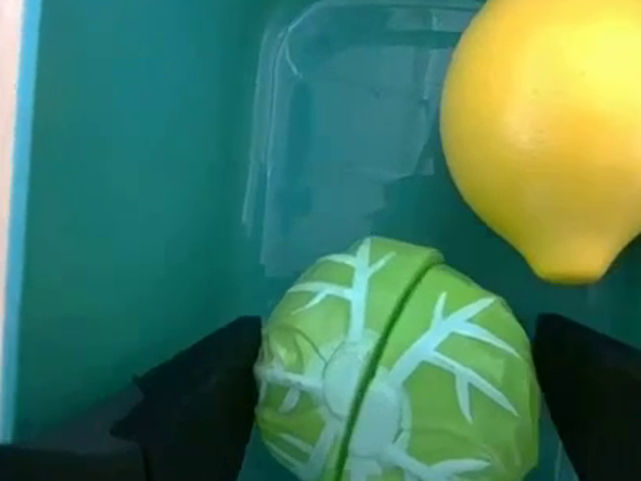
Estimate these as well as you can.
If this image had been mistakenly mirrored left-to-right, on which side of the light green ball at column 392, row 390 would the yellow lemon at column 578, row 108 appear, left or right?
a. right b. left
b. left
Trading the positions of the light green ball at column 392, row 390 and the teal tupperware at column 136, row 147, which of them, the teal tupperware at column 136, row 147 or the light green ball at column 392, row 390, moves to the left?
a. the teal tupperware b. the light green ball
b. the light green ball
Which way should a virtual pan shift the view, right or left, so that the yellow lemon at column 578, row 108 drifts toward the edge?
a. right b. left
b. left
